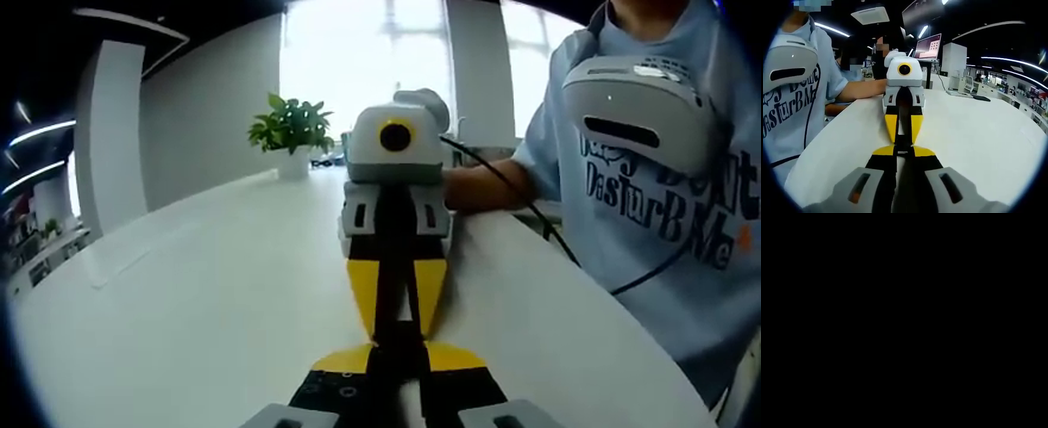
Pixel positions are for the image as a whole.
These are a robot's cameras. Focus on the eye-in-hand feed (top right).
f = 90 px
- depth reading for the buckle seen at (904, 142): 0.133 m
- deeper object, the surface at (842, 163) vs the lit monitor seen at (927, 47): The lit monitor seen at (927, 47)
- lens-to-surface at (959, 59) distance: 3.591 m
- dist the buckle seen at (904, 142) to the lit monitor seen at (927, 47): 0.776 m
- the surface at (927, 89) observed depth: 0.522 m
